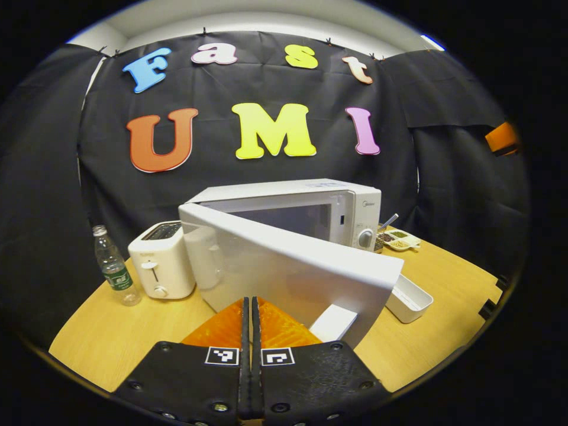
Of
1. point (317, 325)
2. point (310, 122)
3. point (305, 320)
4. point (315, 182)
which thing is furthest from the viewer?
point (310, 122)

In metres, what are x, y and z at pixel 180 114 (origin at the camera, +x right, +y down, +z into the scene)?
(-0.396, -0.456, 0.575)

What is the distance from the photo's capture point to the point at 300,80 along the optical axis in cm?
70.7

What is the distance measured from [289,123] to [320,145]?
18.0 centimetres

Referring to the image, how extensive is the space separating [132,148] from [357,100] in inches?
42.55

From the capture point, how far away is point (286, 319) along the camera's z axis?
0.346 ft

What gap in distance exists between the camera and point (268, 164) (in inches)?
29.23

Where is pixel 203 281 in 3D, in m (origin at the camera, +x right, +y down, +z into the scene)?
(-0.132, 0.133, 0.279)

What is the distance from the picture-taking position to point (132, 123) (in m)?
0.494

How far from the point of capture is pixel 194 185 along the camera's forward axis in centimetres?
65.3

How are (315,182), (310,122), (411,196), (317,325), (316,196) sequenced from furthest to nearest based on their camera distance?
1. (411,196)
2. (310,122)
3. (315,182)
4. (316,196)
5. (317,325)

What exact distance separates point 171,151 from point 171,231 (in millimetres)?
419

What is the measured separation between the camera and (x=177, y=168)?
61.5 centimetres

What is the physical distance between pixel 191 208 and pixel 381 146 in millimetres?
936

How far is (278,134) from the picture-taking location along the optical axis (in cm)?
73.3

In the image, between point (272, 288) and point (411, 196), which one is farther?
point (411, 196)

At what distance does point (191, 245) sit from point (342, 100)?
3.225ft

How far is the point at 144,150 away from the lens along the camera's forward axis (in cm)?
54.4

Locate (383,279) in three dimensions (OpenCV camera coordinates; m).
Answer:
(0.059, 0.042, 0.092)

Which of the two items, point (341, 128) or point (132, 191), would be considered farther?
point (341, 128)

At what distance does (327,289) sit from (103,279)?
2.957 feet

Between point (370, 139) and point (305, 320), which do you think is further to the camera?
point (370, 139)

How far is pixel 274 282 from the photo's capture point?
149 mm
